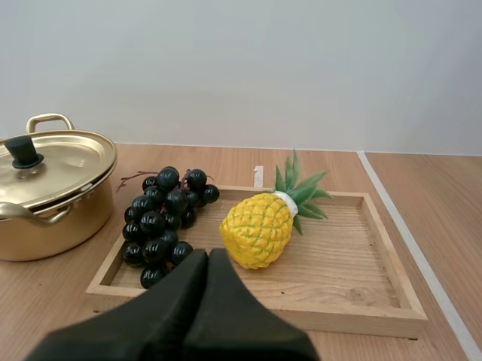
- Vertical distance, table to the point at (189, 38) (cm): 16.7
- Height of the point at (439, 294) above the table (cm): 0.0
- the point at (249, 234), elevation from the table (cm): 5.8
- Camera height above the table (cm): 22.4
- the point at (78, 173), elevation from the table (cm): 7.1
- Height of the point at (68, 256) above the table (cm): 0.0
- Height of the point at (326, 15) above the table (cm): 19.5
